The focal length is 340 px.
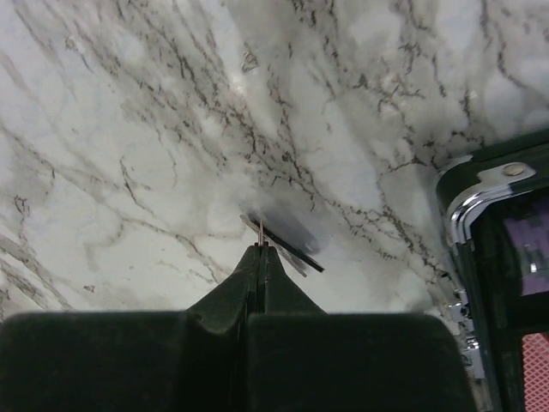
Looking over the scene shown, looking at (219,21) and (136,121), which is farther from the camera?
(136,121)

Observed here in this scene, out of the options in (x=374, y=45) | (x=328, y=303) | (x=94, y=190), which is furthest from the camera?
(x=328, y=303)

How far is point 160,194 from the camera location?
16.8 centimetres

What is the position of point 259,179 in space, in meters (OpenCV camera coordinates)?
(-0.008, -0.013, 0.157)

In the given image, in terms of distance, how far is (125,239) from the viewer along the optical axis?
0.190 meters

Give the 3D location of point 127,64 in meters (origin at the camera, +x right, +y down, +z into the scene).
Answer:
(-0.059, -0.056, 0.131)

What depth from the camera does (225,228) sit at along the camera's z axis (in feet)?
0.581

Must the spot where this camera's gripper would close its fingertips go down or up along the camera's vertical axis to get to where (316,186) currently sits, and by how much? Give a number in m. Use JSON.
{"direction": "up", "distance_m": 0.029}

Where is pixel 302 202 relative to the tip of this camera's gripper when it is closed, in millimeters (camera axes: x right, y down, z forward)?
(18, -22, 13)

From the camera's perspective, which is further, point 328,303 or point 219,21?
point 328,303

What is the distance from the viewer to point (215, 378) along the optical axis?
0.053 m

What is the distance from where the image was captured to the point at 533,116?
0.415 feet

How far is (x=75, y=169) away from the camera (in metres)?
0.164

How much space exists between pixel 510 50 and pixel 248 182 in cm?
11.2

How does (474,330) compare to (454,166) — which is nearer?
(454,166)

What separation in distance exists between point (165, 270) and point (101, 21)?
0.133 m

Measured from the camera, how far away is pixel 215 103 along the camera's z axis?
0.137m

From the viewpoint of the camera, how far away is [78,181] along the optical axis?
0.169 meters

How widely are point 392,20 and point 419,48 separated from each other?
14mm

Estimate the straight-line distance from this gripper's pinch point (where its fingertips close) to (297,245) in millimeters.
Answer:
34

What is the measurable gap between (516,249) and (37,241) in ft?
0.789

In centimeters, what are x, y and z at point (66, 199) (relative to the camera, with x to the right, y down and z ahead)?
(-11.1, -0.4, 17.7)

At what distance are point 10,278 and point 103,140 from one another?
0.480ft

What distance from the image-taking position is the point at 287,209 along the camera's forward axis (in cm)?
16.5

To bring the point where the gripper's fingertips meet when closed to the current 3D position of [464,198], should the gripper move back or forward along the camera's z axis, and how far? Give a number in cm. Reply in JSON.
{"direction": "back", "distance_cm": 3.7}

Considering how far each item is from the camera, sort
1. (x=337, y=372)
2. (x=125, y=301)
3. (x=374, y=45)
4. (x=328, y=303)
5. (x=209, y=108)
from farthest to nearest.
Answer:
1. (x=125, y=301)
2. (x=328, y=303)
3. (x=209, y=108)
4. (x=374, y=45)
5. (x=337, y=372)

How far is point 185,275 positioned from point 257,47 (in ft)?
0.447
